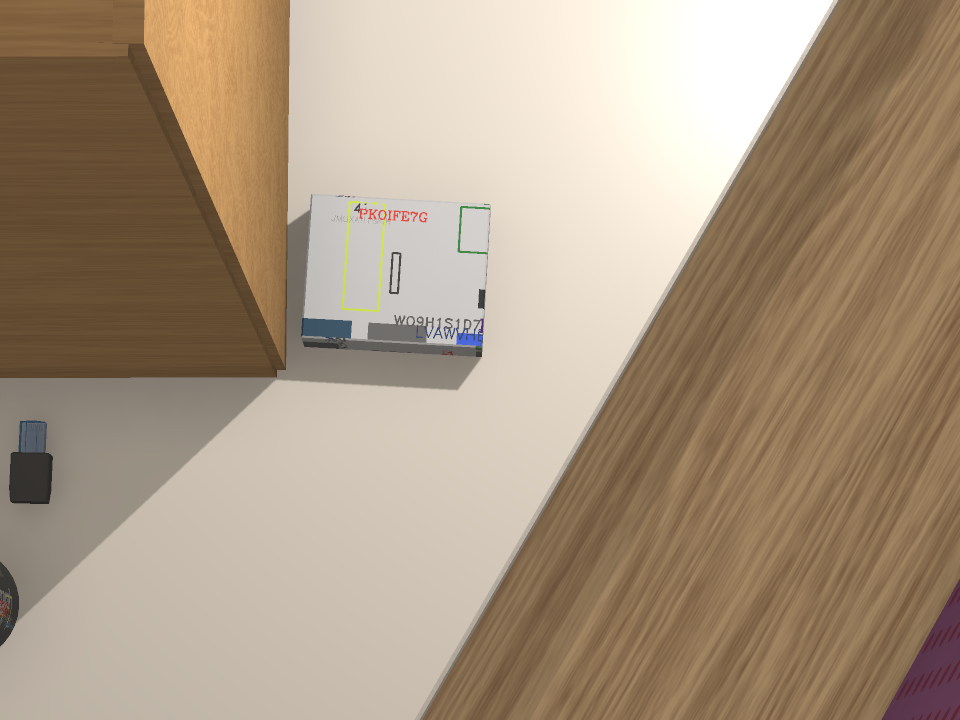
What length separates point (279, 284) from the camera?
1.310 m

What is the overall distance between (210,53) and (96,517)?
0.406 meters

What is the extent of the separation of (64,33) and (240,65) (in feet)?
1.019

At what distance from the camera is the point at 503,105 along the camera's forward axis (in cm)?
137.2

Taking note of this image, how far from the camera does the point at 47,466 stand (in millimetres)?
1334

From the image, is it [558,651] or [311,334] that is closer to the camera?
[311,334]

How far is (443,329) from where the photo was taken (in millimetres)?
1327

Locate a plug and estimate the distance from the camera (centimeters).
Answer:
(31, 466), 133.3 centimeters

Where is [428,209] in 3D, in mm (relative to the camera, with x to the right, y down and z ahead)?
(-24, -70, 1336)

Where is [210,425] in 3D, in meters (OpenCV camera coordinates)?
(-0.126, 0.031, 1.348)

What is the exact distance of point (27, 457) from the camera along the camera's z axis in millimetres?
1334

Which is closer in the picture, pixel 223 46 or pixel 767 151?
pixel 223 46

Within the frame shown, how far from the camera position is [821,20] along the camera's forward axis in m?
1.379

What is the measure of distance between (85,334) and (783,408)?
0.954 metres

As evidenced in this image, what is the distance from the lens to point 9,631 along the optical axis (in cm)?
132.2

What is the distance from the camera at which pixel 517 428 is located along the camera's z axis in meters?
1.347

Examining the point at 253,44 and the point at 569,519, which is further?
the point at 569,519

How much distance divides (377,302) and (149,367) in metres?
0.109
